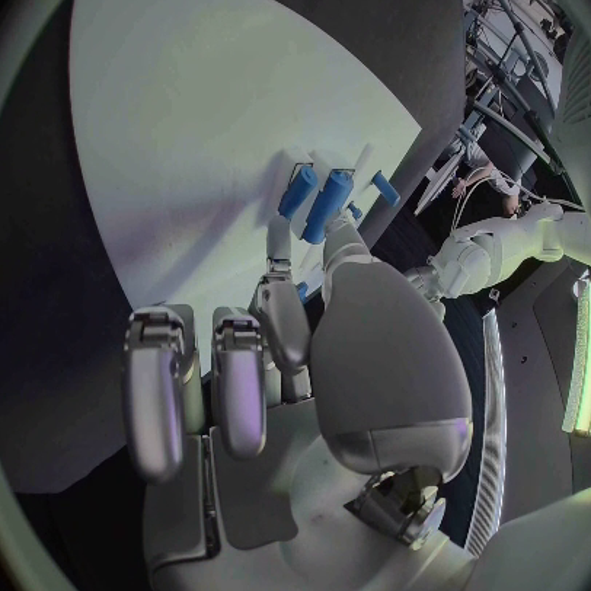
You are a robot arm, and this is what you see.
Q1. What's the depth to the surface at (304, 166)?
A1. 118 mm

Q2. What is the depth value of the surface at (255, 226)?
A2. 155 mm

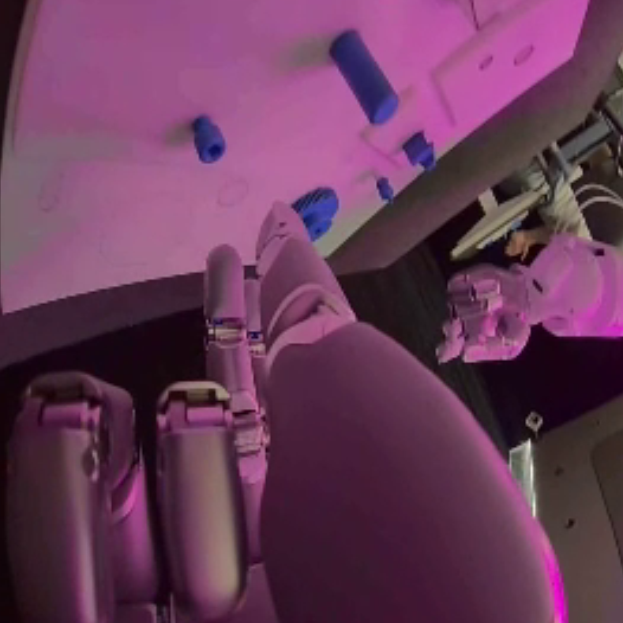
Q3. What's the depth to the surface at (380, 58)?
A3. 172 mm

Q4. What is the depth value of the surface at (562, 453)?
A4. 2011 mm

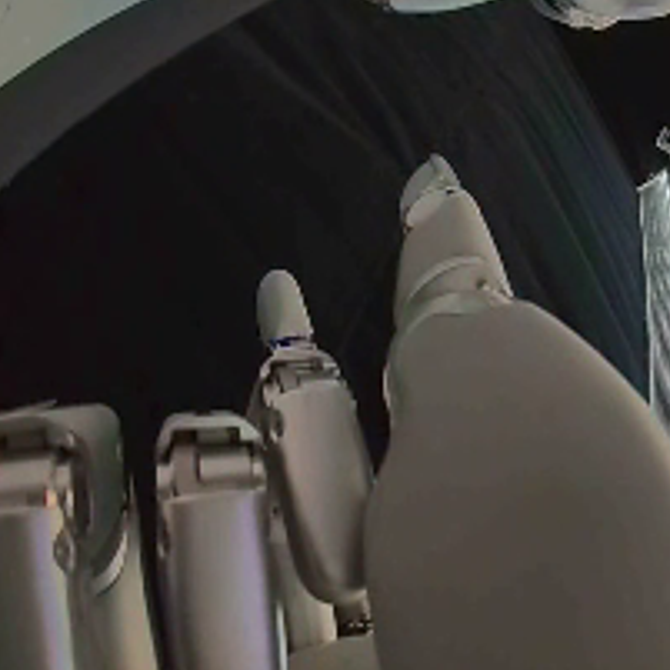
Q5. What's the depth to the surface at (598, 325)?
A5. 1413 mm

Q6. What is the depth value of the surface at (611, 168)?
A6. 2074 mm

